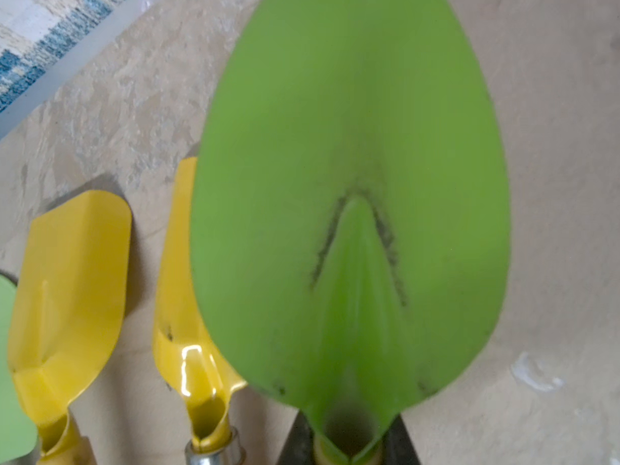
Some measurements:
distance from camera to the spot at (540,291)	11 cm
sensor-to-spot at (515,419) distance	11 cm
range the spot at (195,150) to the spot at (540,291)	15 cm
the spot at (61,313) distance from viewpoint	15 cm
